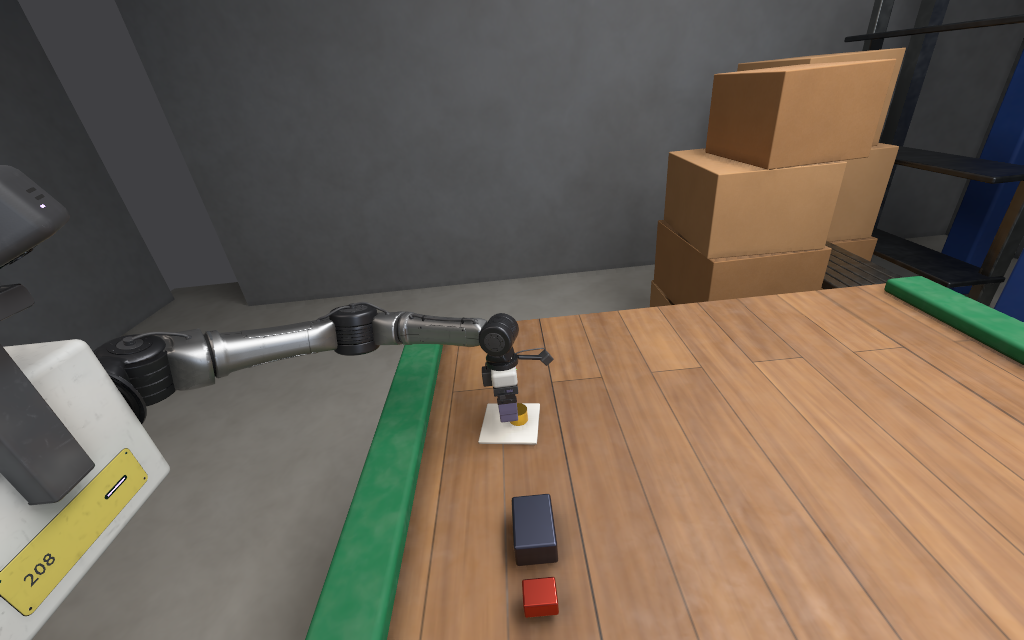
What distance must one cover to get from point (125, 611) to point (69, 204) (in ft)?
10.62

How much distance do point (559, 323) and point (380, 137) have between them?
8.509ft

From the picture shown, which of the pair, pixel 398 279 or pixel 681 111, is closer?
pixel 681 111

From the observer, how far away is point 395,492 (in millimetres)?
808

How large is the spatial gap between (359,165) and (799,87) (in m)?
2.87

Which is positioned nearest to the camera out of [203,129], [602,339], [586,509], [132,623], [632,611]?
[632,611]

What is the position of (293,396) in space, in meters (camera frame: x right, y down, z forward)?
(-1.323, 0.463, 2.625)

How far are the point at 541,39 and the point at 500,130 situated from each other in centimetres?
64.8

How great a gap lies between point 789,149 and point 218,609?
2715 millimetres

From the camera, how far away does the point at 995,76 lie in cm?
322.0

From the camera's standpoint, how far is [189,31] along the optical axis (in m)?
2.90

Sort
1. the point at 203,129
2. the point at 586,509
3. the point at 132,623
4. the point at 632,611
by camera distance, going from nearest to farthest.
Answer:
the point at 632,611, the point at 586,509, the point at 132,623, the point at 203,129

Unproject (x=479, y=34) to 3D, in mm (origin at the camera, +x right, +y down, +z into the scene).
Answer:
(-223, -1958, 2974)

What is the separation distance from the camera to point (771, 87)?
162.5 cm

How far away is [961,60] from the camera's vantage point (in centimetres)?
316.1

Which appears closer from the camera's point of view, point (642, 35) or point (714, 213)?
point (714, 213)

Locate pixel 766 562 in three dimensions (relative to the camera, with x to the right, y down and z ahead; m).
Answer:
(0.398, 0.379, 0.677)

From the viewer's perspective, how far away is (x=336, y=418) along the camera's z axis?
240.6 cm

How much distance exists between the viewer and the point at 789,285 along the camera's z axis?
1.94 metres

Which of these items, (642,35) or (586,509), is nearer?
(586,509)

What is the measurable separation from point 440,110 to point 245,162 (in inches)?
61.07

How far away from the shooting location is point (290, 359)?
3.01 m

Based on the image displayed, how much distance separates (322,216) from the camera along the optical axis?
3529mm
